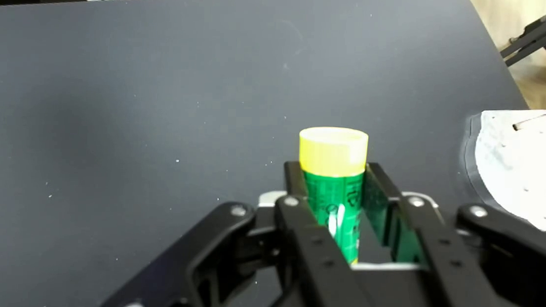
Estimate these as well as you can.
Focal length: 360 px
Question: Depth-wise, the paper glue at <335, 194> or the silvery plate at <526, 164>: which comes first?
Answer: paper glue

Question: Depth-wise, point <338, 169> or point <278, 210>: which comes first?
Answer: point <278, 210>

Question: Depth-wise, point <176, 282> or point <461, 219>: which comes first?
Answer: point <176, 282>

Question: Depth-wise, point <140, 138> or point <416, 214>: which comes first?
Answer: point <416, 214>

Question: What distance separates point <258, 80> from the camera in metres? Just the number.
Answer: 0.451

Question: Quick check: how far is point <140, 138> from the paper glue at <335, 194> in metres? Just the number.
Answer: 0.276

